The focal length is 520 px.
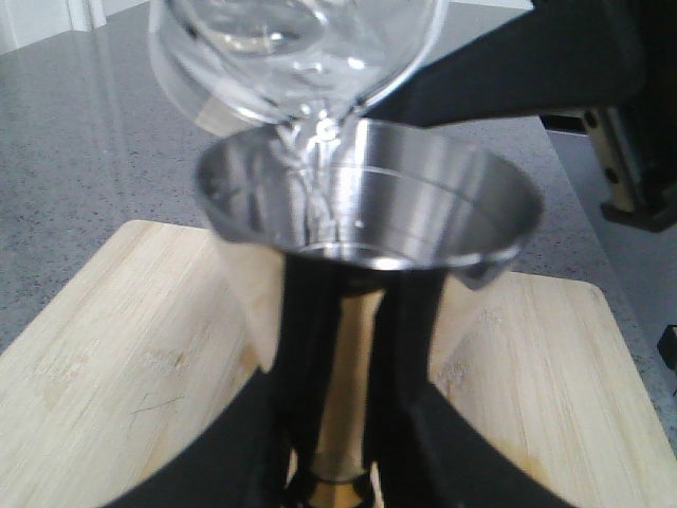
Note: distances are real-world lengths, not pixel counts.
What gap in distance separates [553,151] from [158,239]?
38.0 centimetres

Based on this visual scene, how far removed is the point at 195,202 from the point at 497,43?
306mm

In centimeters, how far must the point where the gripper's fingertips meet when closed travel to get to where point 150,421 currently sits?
11.5

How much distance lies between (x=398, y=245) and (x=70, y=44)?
720 millimetres

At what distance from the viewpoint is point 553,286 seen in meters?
0.289

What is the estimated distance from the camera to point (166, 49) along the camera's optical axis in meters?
0.114

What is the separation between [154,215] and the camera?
354 mm

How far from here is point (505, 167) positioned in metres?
0.080

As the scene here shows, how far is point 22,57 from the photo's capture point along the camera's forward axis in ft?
2.011

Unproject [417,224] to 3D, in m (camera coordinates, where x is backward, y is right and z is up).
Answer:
(-0.090, 0.014, 0.001)

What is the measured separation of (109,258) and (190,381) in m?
0.100

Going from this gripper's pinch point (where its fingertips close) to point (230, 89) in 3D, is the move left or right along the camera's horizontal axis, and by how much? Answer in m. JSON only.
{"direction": "left", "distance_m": 0.022}

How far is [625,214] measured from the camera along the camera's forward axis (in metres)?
0.132

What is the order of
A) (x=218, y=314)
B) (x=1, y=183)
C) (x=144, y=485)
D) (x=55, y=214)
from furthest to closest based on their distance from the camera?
(x=1, y=183) > (x=55, y=214) > (x=218, y=314) > (x=144, y=485)

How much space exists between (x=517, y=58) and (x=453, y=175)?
0.028 metres

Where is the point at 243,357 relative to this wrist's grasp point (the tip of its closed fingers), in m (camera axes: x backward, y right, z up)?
(-0.113, -0.041, -0.021)

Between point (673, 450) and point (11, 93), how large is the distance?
598 mm

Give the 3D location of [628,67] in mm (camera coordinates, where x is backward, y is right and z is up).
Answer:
(-94, 52, 29)

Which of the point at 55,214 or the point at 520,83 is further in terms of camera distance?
the point at 55,214

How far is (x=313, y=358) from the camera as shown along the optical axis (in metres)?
0.067

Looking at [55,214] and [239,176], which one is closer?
[239,176]

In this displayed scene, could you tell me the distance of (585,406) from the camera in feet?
0.723

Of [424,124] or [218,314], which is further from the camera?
[218,314]

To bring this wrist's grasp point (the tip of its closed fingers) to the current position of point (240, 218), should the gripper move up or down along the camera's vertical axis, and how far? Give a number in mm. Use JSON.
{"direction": "up", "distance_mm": 35}

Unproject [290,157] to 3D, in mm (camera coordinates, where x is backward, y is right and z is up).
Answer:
(-90, -8, 13)

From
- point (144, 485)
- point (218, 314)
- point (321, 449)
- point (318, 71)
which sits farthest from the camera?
point (218, 314)

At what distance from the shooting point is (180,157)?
1.411 feet
